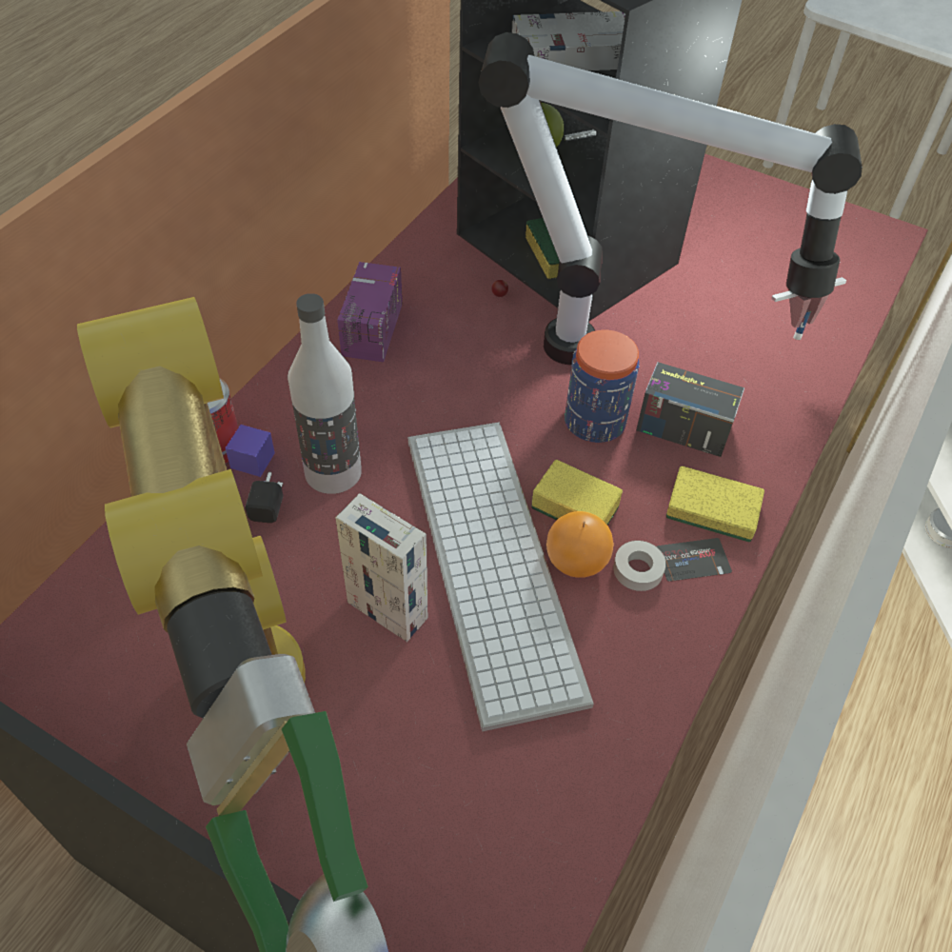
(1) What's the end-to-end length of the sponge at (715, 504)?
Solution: Maybe 11 cm.
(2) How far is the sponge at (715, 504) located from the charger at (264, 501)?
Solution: Estimated: 58 cm.
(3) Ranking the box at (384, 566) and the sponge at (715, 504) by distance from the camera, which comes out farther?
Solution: I'd go with the sponge.
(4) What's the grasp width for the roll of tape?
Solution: 6 cm or so.
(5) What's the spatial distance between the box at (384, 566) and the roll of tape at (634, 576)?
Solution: About 33 cm.
